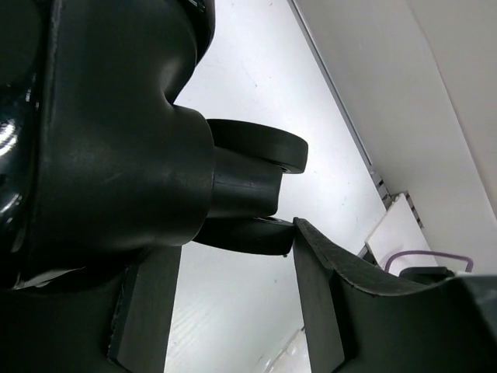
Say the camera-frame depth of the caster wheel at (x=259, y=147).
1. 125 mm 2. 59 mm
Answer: 1
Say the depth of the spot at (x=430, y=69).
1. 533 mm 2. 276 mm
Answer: 1
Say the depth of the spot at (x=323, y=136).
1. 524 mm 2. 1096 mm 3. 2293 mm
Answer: 1
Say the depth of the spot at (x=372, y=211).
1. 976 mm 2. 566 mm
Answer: 2
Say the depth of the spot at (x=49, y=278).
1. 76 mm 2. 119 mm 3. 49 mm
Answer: 1
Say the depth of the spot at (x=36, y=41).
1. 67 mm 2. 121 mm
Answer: 1
